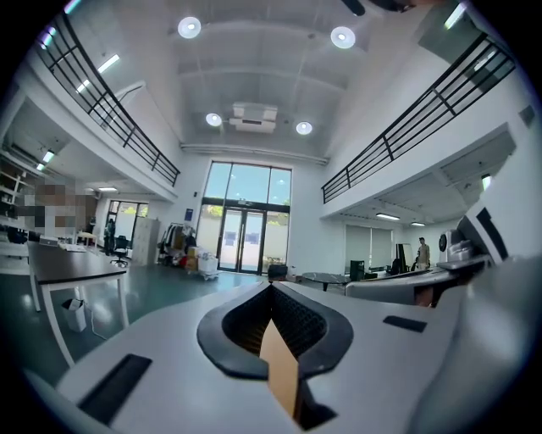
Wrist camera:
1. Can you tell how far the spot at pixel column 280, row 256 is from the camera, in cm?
439.6cm
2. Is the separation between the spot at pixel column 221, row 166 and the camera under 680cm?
Yes
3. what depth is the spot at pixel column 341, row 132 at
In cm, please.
337.6cm
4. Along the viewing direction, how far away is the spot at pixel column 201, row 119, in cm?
368.8cm
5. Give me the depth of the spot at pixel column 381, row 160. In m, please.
2.034m
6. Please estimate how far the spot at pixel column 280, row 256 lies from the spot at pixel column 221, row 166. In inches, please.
163.2in
